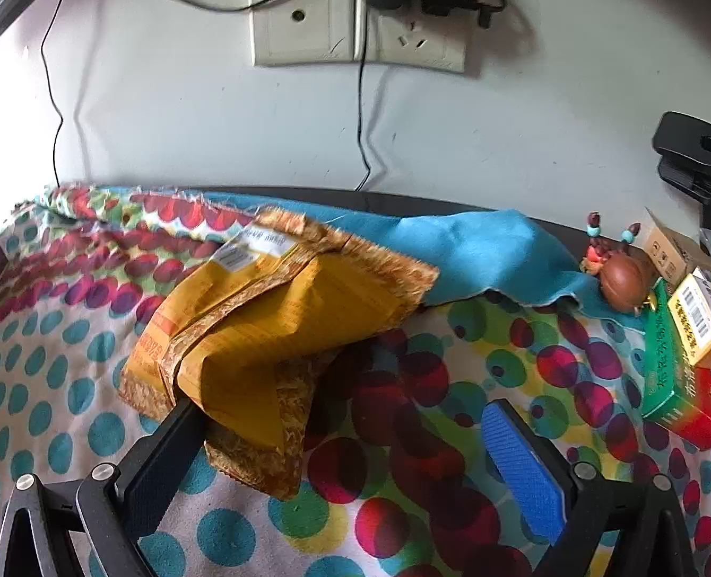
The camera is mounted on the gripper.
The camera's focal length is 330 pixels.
(1) From the viewpoint of this shot, is the point at x=516, y=261 under 100 mm away? Return JSON.
Solution: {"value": false}
(2) Which sits closer to the camera, the point at x=241, y=412 or the point at x=178, y=89, in this frame? Return JSON.
Solution: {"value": "point at x=241, y=412"}
(3) Quick one: depth of the point at x=111, y=86? Use mm. Return JSON.
Solution: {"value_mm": 225}
(4) Which lies at the greater depth: the point at x=355, y=441 or the point at x=553, y=243? Return JSON.
Solution: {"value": "point at x=553, y=243"}
(5) Depth estimate for the point at x=291, y=274, please. Use mm. Return JSON.
Solution: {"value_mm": 140}
(6) From the point at x=355, y=441, how far is the point at x=111, y=86? Use mm. Return JSON.
Solution: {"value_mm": 397}
